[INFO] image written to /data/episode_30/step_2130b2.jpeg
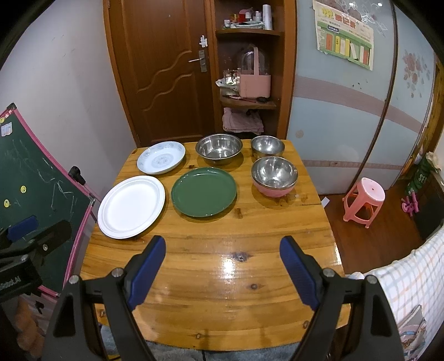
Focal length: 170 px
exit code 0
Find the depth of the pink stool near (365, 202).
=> 89.6 centimeters, roughly.
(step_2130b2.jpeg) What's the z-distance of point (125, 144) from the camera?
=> Point (125, 144) sits about 140.1 centimeters away.
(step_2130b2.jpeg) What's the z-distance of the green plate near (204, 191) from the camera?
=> 46.2 centimeters or so.
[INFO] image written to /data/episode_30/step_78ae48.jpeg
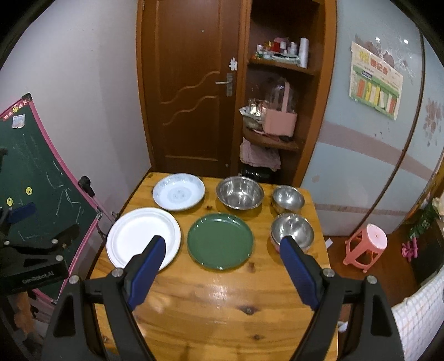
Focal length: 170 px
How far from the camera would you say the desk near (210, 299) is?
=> Maybe 33.1 centimeters.
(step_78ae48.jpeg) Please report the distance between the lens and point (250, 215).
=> Maybe 52.7 centimeters.
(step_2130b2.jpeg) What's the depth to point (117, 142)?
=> The depth is 126.2 centimeters.
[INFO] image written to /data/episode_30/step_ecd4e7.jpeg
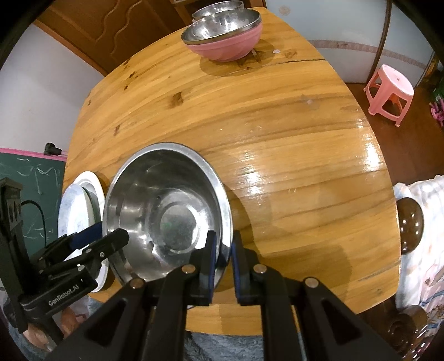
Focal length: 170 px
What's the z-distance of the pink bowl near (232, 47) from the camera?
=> The pink bowl near (232, 47) sits about 16.3 centimeters away.
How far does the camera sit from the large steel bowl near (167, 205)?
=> Estimated at 18.3 centimeters.
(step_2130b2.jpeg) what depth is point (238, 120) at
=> It's about 114.3 centimeters away.
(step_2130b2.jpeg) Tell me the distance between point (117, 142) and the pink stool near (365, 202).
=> Looks like 205.9 centimeters.
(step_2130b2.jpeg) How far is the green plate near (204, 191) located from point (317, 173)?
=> Around 98.6 centimeters, point to point.
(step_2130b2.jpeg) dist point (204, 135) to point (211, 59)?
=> Straight line: 75.3 centimeters.
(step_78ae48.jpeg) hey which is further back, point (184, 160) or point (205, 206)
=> Probably point (184, 160).
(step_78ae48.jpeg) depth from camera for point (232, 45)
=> Depth: 91.9 centimeters.
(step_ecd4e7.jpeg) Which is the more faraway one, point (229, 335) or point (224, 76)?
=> Point (224, 76), I'd say.
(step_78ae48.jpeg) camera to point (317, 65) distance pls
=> Close to 50.3 centimeters.
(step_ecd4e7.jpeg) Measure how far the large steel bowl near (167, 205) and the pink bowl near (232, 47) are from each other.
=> Somewhere around 21.9 centimeters.
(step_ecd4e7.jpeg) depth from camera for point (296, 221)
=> Somewhere near 14.4 centimeters.
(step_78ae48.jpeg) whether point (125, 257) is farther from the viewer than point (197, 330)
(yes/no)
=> yes
